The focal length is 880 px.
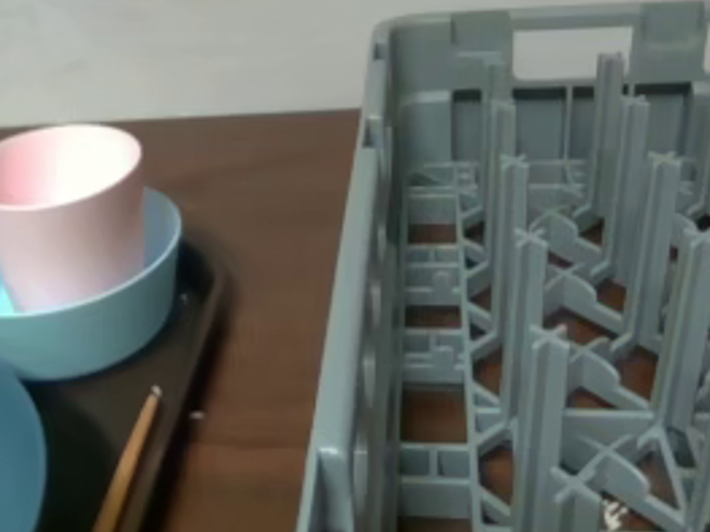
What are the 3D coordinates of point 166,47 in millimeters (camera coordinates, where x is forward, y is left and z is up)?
(589, 131, 151)

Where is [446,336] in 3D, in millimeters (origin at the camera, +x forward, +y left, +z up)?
(364, -36, -28)

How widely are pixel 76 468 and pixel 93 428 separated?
22 mm

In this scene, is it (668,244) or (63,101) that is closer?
(668,244)

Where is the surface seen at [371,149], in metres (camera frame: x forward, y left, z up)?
(0.325, -0.005, 0.043)

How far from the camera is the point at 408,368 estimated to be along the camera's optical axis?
35.2cm

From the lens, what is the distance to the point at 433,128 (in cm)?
48.2

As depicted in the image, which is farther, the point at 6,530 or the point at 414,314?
the point at 414,314

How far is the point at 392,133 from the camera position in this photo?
0.40m

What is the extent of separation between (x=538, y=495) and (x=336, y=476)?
0.10 metres

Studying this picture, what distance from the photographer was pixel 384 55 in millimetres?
418

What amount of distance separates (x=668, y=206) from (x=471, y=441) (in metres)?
0.11

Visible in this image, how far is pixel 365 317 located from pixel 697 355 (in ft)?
0.40

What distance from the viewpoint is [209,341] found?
1.281 feet

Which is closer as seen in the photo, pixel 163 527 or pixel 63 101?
pixel 163 527

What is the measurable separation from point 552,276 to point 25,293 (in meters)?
0.23

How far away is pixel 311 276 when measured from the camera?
435 millimetres

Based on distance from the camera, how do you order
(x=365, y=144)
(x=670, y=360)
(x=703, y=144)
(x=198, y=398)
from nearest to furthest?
(x=670, y=360) → (x=365, y=144) → (x=198, y=398) → (x=703, y=144)

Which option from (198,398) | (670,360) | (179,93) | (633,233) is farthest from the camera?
(179,93)

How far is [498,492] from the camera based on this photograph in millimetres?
298

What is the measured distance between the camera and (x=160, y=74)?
600 millimetres

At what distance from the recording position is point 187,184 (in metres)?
0.53
